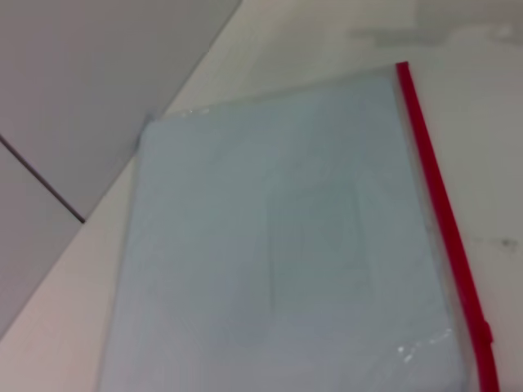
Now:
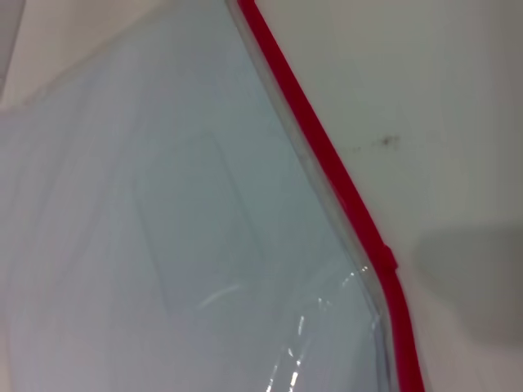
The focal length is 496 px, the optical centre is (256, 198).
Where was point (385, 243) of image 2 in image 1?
[485, 319]
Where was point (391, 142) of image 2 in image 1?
[510, 245]
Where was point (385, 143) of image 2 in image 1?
[505, 244]
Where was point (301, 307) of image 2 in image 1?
[397, 347]
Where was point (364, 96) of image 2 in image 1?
[495, 198]
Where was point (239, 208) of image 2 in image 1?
[360, 250]
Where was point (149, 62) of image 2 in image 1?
[309, 112]
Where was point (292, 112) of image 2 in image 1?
[428, 190]
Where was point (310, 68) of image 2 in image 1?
[453, 161]
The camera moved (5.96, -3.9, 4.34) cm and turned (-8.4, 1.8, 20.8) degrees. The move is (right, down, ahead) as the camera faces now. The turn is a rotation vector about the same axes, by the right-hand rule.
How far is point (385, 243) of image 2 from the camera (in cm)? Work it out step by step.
In image 1: (485, 319)
Lens distortion: small
Without the rotation = (485, 319) rotated by (8.4, -1.8, -20.8) degrees = (478, 161)
Disparity in x = 478 - 385 = 93 px
Pixels from centre = 478 - 256 = 222 px
Depth = (focal length * move right - pixels from centre * move ahead) / disparity = (496 * 5.96 - 222 * 4.34) / 93 = (2956.16 - 963.48) / 93 = 1992.68 / 93 = 21.4 cm
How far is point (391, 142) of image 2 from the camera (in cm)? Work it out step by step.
In image 1: (510, 245)
Lens distortion: small
Without the rotation = (510, 245) rotated by (8.4, -1.8, -20.8) degrees = (480, 84)
Disparity in x = 480 - 391 = 89 px
Pixels from centre = 480 - 256 = 224 px
Depth = (focal length * move right - pixels from centre * move ahead) / disparity = (496 * 5.96 - 224 * 4.34) / 89 = (2956.16 - 972.16) / 89 = 1984 / 89 = 22.3 cm
